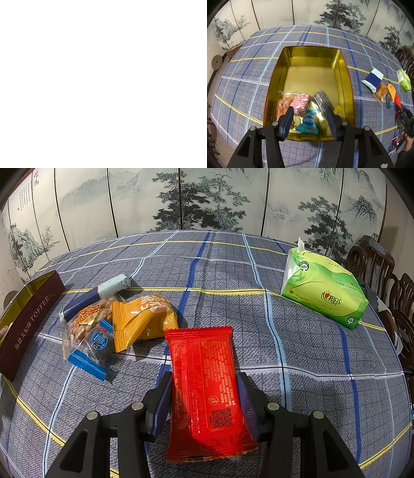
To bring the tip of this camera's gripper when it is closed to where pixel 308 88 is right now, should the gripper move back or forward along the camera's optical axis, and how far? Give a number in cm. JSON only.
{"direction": "forward", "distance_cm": 7.7}

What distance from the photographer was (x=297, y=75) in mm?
224

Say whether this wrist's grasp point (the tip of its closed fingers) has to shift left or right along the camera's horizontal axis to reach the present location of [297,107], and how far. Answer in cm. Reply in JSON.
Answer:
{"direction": "left", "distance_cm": 2.4}

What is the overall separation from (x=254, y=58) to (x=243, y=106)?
206 mm

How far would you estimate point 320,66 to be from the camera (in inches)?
9.42

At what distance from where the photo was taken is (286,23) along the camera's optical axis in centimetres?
72.3

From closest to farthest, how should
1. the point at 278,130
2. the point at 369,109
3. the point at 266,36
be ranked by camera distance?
the point at 278,130 → the point at 369,109 → the point at 266,36

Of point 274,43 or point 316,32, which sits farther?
point 316,32

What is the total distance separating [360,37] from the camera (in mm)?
378

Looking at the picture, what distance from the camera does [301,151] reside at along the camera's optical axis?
0.454 ft

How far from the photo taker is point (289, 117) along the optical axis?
89 millimetres

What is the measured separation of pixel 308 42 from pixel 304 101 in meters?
0.26

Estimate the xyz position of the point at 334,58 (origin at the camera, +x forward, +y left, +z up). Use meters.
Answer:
(0.245, -0.082, 0.098)

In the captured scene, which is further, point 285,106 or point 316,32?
point 316,32

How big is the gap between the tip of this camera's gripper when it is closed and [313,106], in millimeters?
46

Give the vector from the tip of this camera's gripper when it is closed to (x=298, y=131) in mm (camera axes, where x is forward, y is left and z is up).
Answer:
(6, 22, -50)

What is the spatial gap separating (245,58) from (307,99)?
354 mm

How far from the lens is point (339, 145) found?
0.14 meters

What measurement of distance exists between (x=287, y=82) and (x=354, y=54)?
29.1cm

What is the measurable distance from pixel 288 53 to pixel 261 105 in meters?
0.18

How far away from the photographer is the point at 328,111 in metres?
0.10

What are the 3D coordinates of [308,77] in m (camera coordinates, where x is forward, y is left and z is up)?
(0.222, 0.004, 0.029)

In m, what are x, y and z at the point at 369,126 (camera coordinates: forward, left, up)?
(0.159, -0.167, -0.109)

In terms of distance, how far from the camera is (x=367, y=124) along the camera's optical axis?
16.1 cm

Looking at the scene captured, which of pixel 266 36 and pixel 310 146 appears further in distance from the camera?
pixel 266 36

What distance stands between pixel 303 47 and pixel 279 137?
22.9 centimetres

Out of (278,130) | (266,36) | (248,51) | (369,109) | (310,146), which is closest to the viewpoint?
(278,130)
